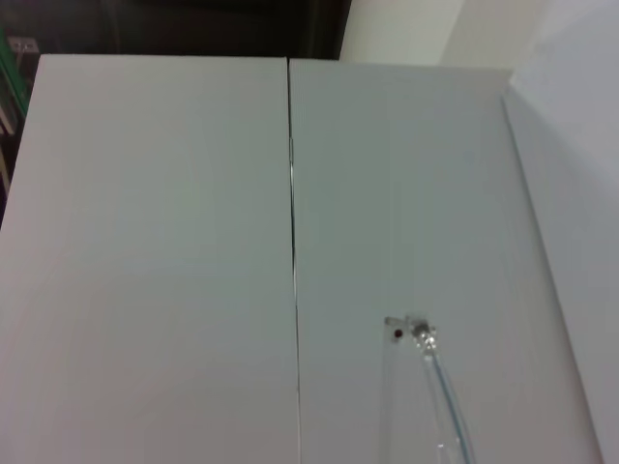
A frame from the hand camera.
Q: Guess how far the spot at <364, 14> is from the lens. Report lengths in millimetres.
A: 2598 millimetres
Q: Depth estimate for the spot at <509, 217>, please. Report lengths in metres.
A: 0.815 metres
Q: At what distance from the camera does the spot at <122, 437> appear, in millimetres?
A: 683 millimetres
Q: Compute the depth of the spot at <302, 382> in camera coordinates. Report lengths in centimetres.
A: 71.4 centimetres
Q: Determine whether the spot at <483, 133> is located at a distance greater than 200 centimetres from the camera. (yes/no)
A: no
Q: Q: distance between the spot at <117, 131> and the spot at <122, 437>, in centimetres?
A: 41.4 centimetres
